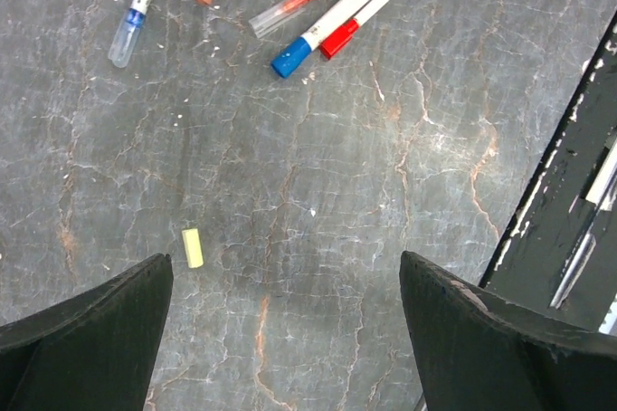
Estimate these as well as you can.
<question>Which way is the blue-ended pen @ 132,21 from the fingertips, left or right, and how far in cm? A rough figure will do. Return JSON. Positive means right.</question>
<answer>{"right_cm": -11}</answer>
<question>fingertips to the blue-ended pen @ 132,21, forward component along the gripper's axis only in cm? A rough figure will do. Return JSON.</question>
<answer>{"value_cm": 22}</answer>
